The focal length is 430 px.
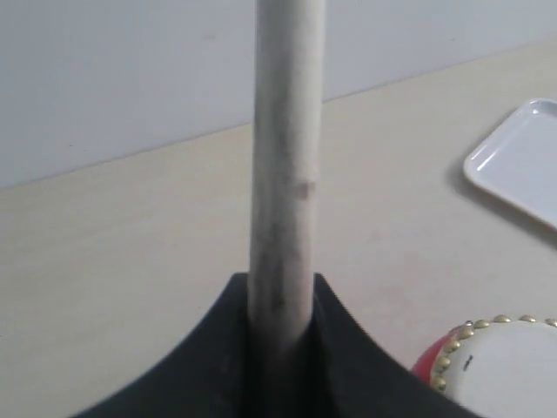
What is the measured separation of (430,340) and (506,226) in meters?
0.15

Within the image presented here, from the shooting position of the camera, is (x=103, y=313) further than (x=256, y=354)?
Yes

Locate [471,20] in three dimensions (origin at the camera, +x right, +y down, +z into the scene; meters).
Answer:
(0.261, -0.227, 0.581)

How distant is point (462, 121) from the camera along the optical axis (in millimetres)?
542

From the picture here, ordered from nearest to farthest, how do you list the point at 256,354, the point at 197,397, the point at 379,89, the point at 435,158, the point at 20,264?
the point at 197,397 < the point at 256,354 < the point at 20,264 < the point at 435,158 < the point at 379,89

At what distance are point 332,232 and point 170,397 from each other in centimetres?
38.0

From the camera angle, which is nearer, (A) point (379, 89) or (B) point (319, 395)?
(B) point (319, 395)

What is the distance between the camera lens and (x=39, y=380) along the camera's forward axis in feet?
1.14

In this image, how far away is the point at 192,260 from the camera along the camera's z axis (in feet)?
1.37

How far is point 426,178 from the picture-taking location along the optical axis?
47.8 centimetres

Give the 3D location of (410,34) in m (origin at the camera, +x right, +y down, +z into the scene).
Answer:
(0.174, -0.202, 0.562)

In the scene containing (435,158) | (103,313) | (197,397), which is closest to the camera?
(197,397)

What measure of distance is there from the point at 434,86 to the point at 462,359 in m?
0.44

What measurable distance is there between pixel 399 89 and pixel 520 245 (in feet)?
0.89

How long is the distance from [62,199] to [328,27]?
1.196 feet

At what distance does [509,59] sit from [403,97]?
18.5 cm

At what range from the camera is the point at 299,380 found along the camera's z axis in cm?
8.8

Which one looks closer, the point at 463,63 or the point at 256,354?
the point at 256,354

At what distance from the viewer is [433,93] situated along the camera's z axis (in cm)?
58.4

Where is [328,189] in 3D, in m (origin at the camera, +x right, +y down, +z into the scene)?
(0.058, 0.000, 0.475)

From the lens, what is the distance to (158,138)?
1.726ft

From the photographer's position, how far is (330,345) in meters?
0.08

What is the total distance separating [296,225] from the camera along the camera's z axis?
0.08 meters
